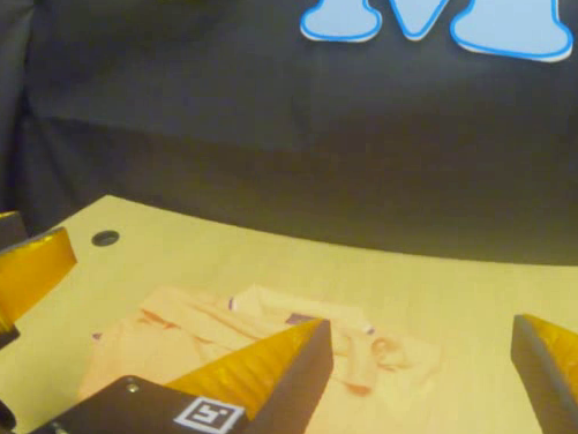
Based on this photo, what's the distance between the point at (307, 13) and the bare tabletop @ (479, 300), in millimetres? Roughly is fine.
487
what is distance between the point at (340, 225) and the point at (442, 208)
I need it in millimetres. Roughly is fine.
157
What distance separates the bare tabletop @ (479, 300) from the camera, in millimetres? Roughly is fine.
434
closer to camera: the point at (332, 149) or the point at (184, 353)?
point at (184, 353)
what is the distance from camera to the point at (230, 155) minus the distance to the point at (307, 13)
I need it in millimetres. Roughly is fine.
151
